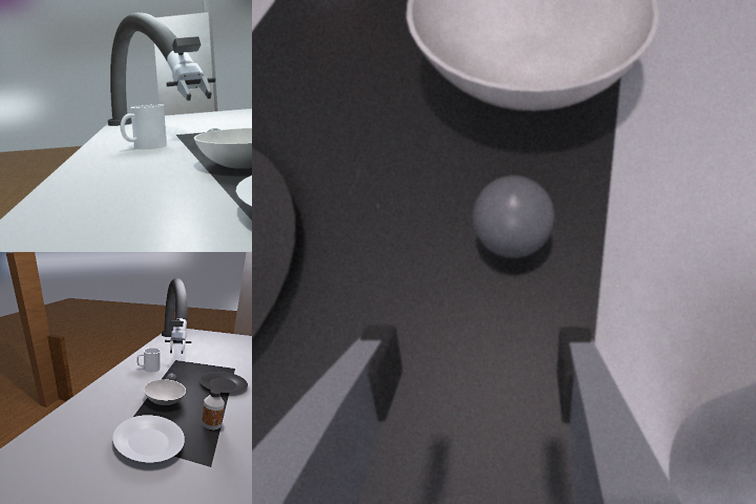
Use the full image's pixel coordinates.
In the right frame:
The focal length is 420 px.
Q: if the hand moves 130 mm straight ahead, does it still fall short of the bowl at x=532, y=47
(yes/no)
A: yes
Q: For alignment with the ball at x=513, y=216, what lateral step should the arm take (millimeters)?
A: 7 mm to the right
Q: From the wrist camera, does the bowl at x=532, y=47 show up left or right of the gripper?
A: right
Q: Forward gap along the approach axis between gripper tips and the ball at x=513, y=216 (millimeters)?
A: about 102 mm
